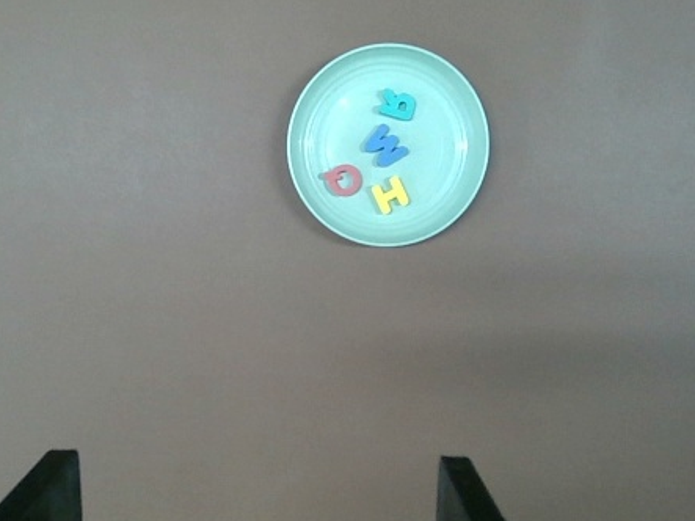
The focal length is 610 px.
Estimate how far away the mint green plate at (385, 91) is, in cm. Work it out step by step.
Real span ≈ 19.9 cm
Edge pixels: (388, 44), (388, 245)
Span in pixels = 245 - 44 = 201 px
Depth = focal length · real span / span in pixels = 610 · 19.9 / 201 = 60.4 cm
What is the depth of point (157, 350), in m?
0.655
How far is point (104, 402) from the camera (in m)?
0.662
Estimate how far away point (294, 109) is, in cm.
62.7
